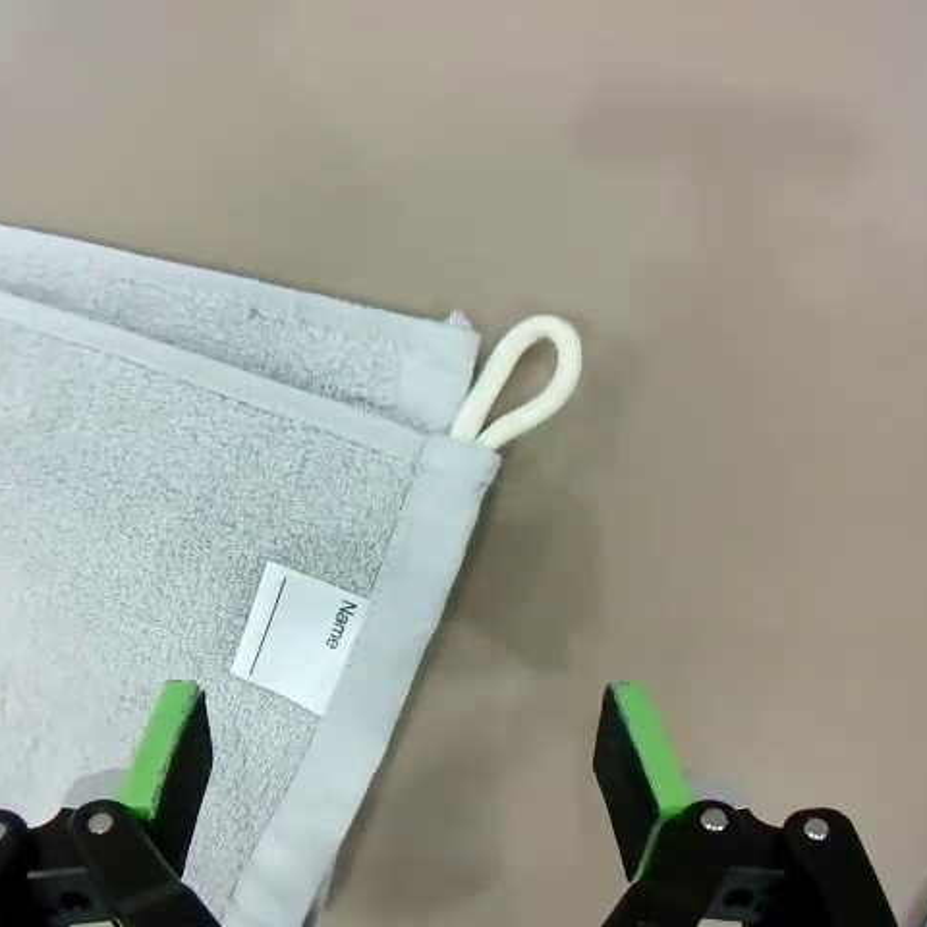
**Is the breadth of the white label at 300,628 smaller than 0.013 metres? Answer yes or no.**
no

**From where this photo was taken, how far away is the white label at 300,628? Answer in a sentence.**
The camera is separated from the white label at 300,628 by 0.170 metres.

